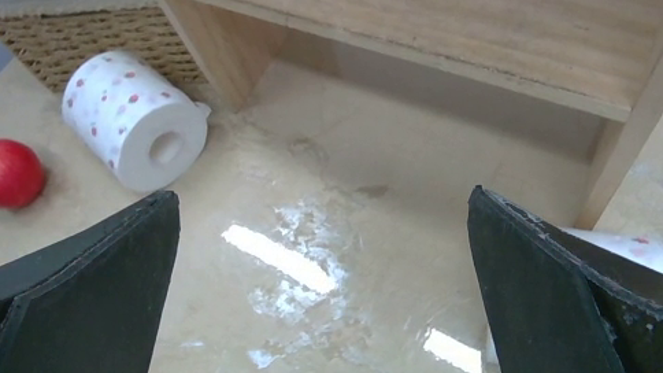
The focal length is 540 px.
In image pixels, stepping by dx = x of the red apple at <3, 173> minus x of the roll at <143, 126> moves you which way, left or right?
Left
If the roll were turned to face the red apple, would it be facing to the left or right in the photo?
Left
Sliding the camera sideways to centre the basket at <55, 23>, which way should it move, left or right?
Left
